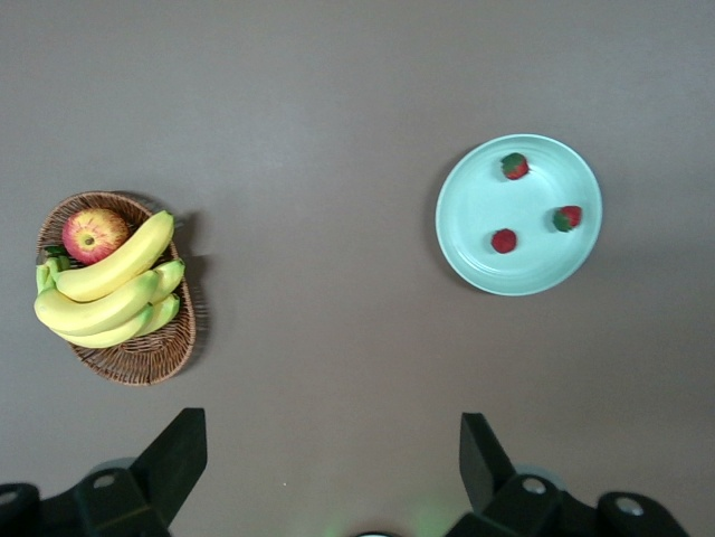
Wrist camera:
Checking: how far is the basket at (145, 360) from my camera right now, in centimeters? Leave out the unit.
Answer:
63.5
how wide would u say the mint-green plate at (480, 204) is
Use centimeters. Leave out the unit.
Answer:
20.1
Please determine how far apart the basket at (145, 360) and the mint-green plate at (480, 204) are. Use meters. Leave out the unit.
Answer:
0.524
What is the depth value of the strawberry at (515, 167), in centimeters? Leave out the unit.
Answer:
51.3
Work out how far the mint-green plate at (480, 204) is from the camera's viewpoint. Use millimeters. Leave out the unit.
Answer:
552
